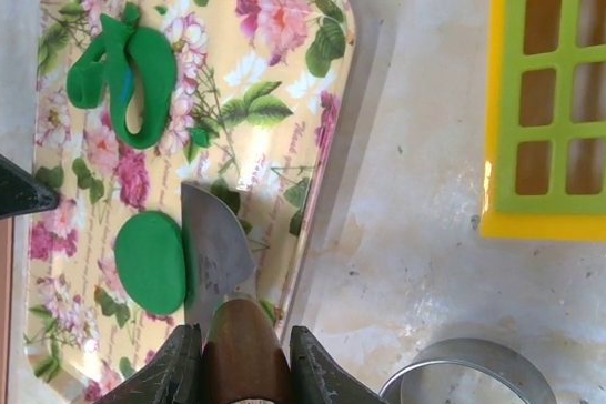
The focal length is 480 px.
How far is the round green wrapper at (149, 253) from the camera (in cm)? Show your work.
Physical size ≈ 6.3 cm
Endpoints: (145, 212), (155, 313)
Apparent size = √((155 − 145)² + (313 − 212)²) = 101 px
Depth = focal length × physical size ÷ apparent size = 480 × 6.3 ÷ 101 = 29.9 cm
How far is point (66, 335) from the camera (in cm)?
37.1
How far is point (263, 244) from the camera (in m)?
0.26
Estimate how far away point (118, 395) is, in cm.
9.0
